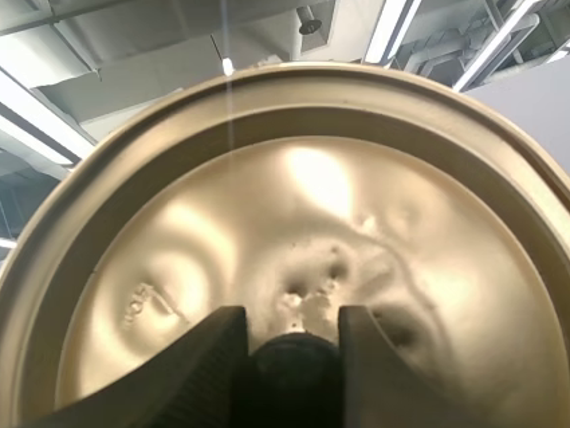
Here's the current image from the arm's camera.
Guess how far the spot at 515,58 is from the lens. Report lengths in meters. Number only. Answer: 3.22
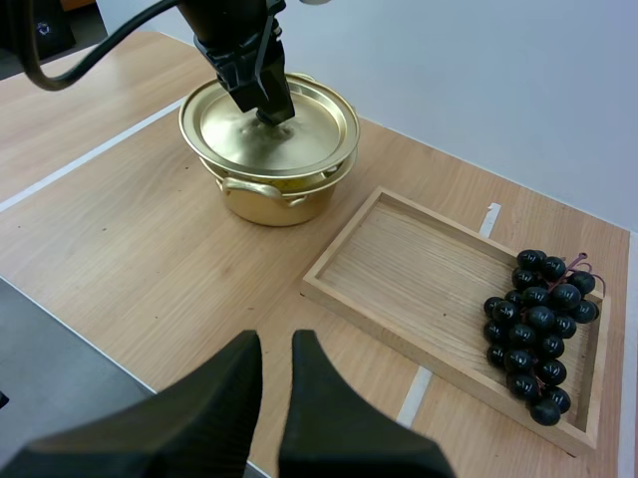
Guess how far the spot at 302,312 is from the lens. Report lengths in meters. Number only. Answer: 0.36
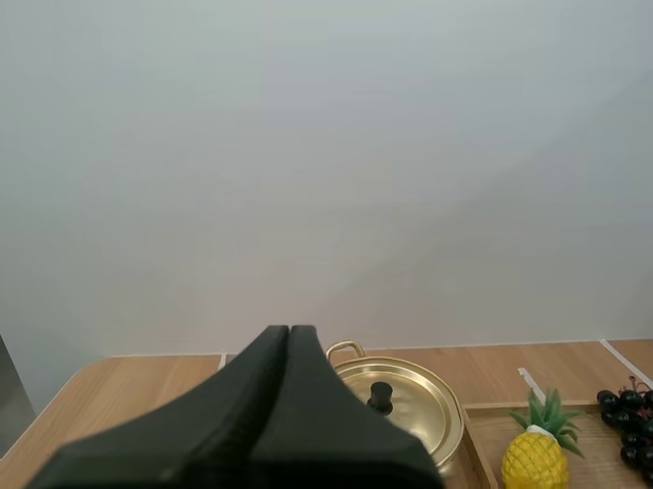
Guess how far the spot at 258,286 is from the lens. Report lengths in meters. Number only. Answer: 0.59
